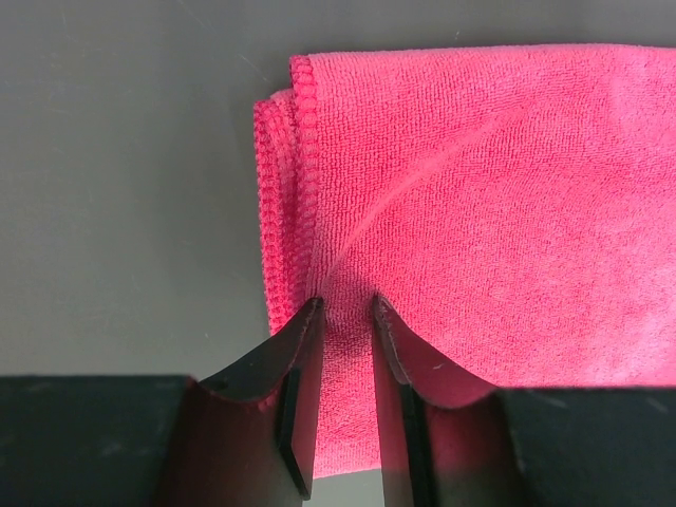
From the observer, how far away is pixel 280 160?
0.389ft

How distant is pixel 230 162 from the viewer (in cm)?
13.2

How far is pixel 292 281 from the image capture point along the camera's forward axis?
13.4 centimetres

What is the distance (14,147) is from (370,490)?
194mm

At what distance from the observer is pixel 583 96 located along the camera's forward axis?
0.439 ft

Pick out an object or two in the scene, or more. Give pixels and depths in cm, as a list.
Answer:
- pink cloth [507,190]: 14.1 cm

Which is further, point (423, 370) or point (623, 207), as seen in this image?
point (623, 207)

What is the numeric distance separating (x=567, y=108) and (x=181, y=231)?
133mm

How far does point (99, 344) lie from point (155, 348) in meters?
0.018

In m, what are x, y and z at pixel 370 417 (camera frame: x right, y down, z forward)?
(0.010, 0.062, 0.155)

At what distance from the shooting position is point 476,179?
0.450 feet

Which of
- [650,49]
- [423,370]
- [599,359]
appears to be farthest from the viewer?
[599,359]

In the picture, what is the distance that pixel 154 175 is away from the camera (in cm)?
12.9

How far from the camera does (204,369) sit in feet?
0.509

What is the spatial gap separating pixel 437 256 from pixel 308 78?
0.237 ft

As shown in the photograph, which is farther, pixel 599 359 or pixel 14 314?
pixel 599 359

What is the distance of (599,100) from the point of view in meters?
0.136

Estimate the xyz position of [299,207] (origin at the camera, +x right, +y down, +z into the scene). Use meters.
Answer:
(-0.013, -0.014, 0.124)
